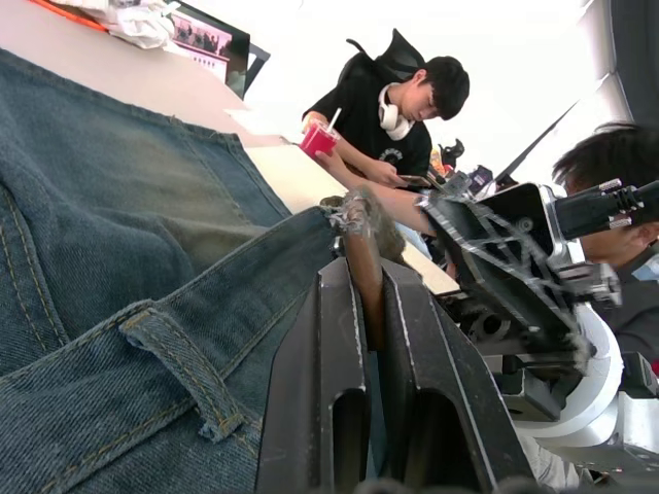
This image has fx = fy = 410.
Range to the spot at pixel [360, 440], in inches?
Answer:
The camera is 2.5 in from the spot at pixel [360, 440].
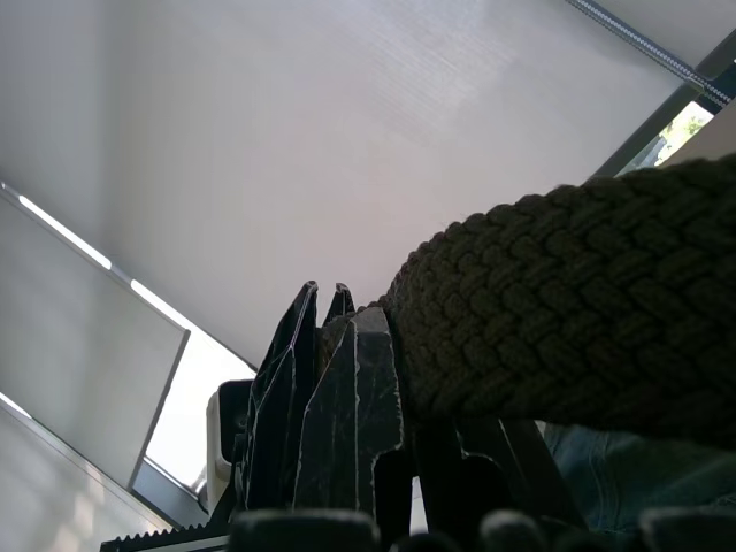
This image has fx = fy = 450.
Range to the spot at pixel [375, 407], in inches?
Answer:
The camera is 2.5 in from the spot at pixel [375, 407].
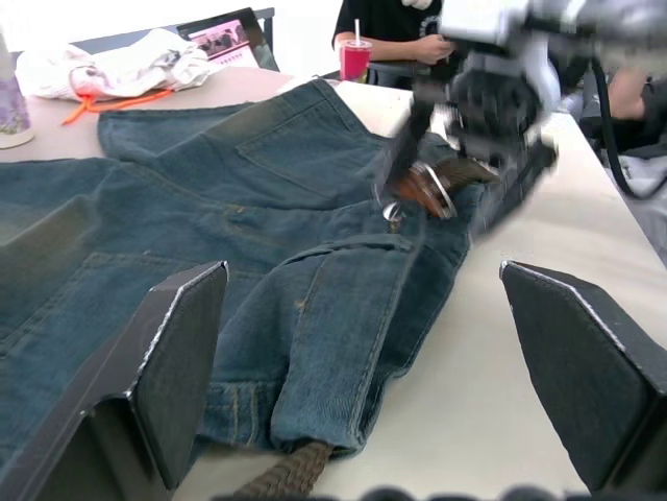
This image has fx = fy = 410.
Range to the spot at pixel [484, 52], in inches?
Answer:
The camera is 9.4 in from the spot at pixel [484, 52].
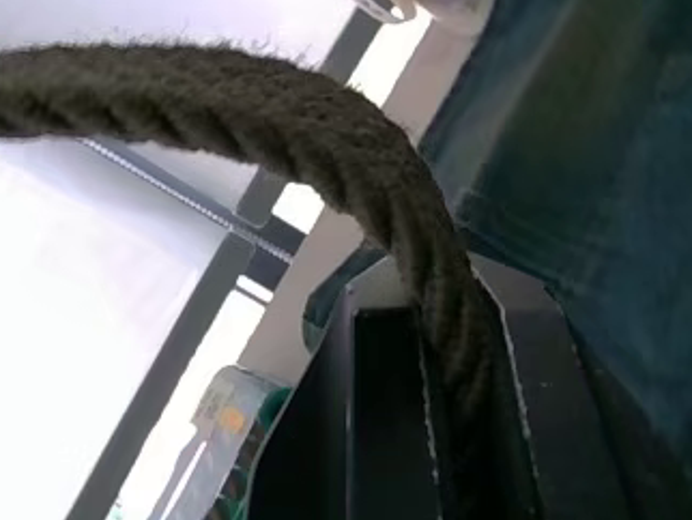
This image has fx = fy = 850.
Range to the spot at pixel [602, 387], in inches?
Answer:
The camera is 2.7 in from the spot at pixel [602, 387].
